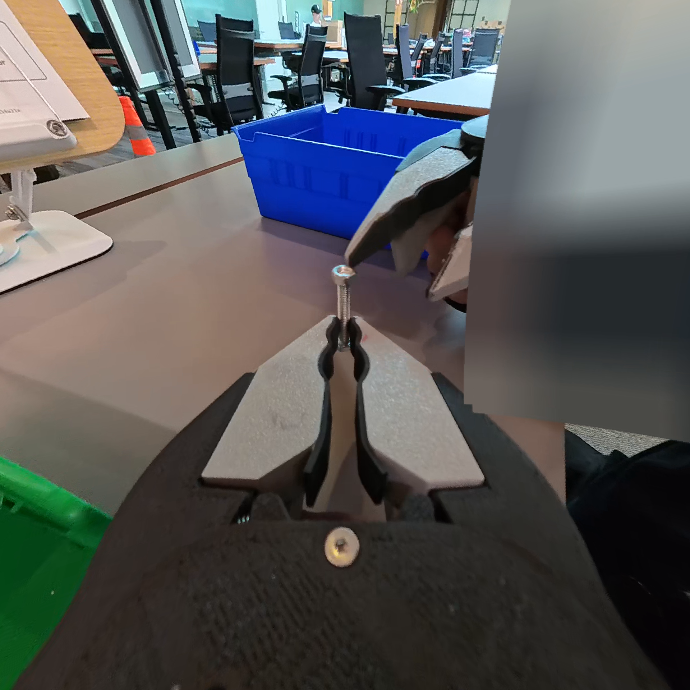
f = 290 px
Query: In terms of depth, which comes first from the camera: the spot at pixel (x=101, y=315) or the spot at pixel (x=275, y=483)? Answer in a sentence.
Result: Measured from the camera, the closer of the spot at pixel (x=101, y=315) and the spot at pixel (x=275, y=483) is the spot at pixel (x=275, y=483).
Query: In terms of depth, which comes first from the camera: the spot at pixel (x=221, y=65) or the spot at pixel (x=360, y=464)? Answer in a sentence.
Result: Measured from the camera, the closer of the spot at pixel (x=221, y=65) and the spot at pixel (x=360, y=464) is the spot at pixel (x=360, y=464).
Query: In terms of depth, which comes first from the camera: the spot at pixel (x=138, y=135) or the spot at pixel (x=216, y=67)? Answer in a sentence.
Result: Measured from the camera, the closer of the spot at pixel (x=138, y=135) and the spot at pixel (x=216, y=67) is the spot at pixel (x=138, y=135).
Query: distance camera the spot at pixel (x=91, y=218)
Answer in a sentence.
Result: The spot at pixel (x=91, y=218) sits 38.6 centimeters from the camera.
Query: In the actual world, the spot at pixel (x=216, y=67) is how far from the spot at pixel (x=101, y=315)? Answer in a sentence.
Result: Between the spot at pixel (x=216, y=67) and the spot at pixel (x=101, y=315), the distance is 296.8 centimeters.
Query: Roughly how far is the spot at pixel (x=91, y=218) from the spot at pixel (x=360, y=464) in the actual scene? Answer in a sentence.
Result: The actual distance between the spot at pixel (x=91, y=218) and the spot at pixel (x=360, y=464) is close to 50.2 centimeters.
